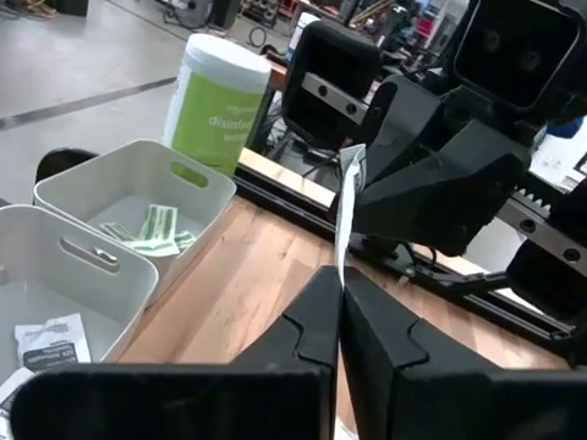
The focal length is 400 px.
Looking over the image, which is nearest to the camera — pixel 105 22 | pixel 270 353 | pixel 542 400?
pixel 542 400

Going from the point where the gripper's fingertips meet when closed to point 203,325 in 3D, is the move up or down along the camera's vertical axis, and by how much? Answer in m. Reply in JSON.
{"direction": "down", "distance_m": 0.089}

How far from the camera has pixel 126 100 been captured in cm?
282.1

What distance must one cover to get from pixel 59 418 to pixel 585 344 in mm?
773

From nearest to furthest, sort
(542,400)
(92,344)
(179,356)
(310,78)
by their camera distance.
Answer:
(542,400) → (310,78) → (92,344) → (179,356)

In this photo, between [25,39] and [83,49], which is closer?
[25,39]

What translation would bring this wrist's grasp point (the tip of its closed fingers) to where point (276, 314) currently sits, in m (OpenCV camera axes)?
(-0.032, 0.090, 0.352)

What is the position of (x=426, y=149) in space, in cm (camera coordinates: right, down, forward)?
(5.8, -3.1, 17.1)

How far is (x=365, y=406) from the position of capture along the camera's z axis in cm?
7.7

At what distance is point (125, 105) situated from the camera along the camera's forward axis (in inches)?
108.90

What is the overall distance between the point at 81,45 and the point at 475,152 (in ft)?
13.00

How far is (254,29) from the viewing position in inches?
168.91

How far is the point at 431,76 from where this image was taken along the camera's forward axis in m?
0.20

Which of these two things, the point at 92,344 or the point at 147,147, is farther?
the point at 147,147

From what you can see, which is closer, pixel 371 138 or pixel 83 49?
pixel 371 138

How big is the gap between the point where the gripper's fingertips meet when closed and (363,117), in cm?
10.9

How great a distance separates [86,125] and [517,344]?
2457mm

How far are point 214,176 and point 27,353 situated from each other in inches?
10.82

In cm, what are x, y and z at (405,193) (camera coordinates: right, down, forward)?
(4.0, -0.9, 14.2)

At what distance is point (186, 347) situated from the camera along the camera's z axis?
0.38m

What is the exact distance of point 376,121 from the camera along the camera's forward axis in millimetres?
184

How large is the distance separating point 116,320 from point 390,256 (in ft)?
1.38

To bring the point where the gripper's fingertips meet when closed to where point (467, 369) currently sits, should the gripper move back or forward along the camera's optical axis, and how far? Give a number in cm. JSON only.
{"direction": "back", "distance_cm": 5.4}

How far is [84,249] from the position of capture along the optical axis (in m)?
0.34

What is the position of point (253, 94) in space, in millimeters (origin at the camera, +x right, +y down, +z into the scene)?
(-50, -157, 499)

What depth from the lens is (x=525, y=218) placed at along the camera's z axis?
16.8cm

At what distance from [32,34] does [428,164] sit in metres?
3.88
